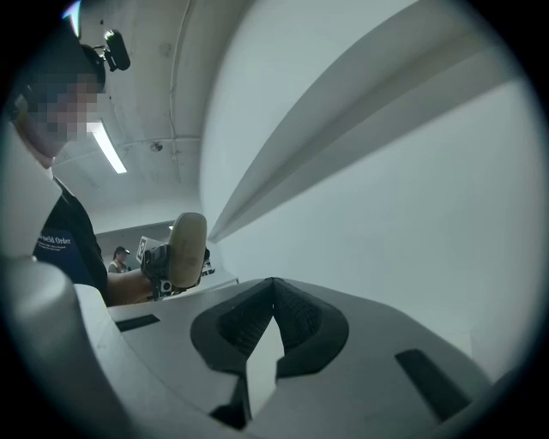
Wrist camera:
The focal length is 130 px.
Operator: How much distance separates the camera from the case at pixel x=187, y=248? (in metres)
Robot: 0.22 metres
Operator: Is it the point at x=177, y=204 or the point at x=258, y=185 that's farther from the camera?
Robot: The point at x=177, y=204
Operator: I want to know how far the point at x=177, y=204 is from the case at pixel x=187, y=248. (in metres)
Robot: 3.66 metres
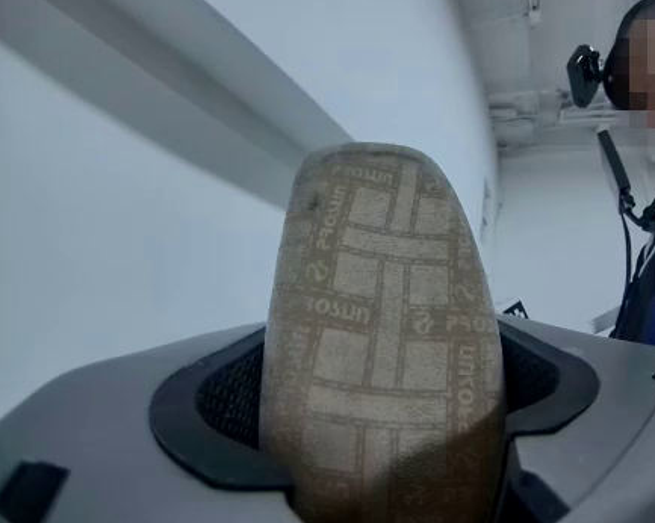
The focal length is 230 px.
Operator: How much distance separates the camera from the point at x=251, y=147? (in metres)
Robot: 0.47 metres
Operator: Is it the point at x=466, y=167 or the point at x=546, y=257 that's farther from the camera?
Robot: The point at x=546, y=257
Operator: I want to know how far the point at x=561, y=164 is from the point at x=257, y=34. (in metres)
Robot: 3.18 metres
